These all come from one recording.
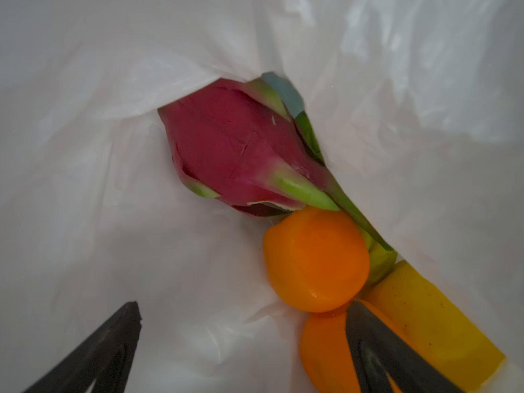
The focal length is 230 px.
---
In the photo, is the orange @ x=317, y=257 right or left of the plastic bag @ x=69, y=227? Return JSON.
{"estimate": "right"}
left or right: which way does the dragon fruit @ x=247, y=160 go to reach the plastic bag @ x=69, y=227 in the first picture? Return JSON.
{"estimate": "left"}
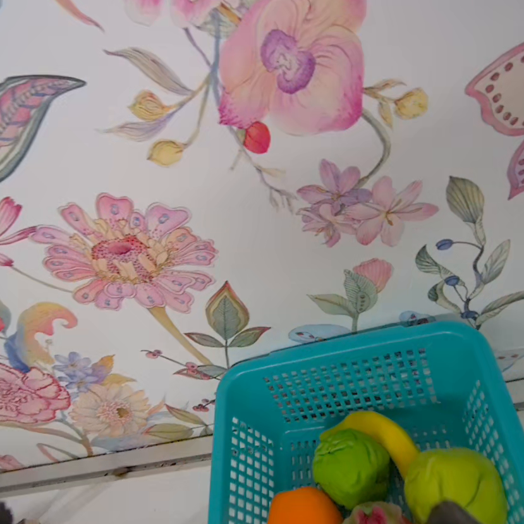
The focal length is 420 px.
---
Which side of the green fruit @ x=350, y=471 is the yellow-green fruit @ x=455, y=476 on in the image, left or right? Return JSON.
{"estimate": "right"}
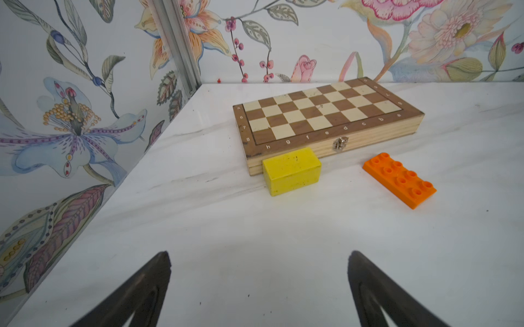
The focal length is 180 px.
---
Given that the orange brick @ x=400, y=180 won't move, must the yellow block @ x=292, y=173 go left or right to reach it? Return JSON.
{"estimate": "right"}
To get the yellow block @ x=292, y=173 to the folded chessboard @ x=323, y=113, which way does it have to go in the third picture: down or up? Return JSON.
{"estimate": "up"}
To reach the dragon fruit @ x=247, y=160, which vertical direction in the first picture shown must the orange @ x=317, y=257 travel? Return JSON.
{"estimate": "up"}
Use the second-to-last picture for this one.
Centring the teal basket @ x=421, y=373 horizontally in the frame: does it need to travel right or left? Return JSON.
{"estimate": "left"}
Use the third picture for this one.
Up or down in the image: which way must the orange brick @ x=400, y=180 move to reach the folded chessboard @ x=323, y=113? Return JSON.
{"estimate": "up"}
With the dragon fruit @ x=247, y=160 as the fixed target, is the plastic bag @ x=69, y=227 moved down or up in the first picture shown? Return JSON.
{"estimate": "up"}
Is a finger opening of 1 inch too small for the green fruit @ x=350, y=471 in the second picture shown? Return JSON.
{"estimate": true}
